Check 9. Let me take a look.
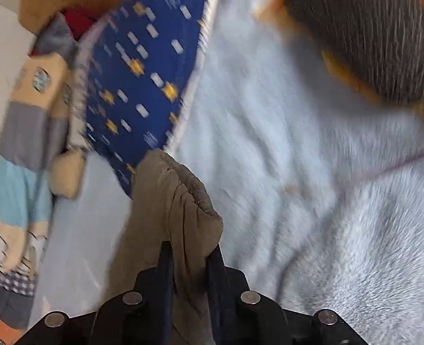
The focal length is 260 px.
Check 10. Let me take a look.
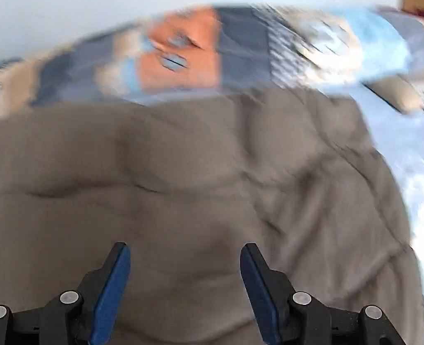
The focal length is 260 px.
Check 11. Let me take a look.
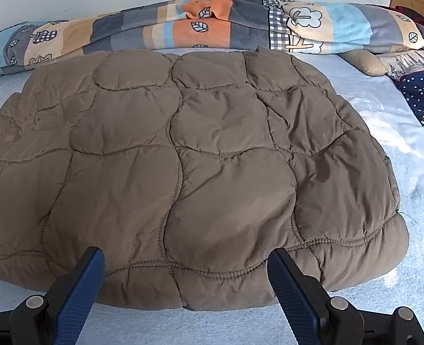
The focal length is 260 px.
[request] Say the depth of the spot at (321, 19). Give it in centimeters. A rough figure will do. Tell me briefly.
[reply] The spot at (321, 19) sits 61 cm from the camera.
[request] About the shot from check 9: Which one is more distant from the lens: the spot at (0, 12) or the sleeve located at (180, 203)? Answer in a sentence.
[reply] For the spot at (0, 12) versus the sleeve located at (180, 203), the deeper object is the spot at (0, 12).
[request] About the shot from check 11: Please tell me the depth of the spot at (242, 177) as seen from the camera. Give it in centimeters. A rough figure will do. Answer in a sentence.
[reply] Along the camera's viewing axis, the spot at (242, 177) is 20 cm out.
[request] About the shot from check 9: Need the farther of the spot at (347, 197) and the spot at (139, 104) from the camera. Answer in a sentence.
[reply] Between the spot at (347, 197) and the spot at (139, 104), the greater distance from the camera belongs to the spot at (139, 104).
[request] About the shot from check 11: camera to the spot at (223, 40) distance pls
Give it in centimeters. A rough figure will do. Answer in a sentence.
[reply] The spot at (223, 40) lies at roughly 70 cm from the camera.
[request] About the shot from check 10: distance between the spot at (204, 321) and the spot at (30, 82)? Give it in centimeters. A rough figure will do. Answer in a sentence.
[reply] distance from the spot at (204, 321) to the spot at (30, 82) is roughly 69 cm
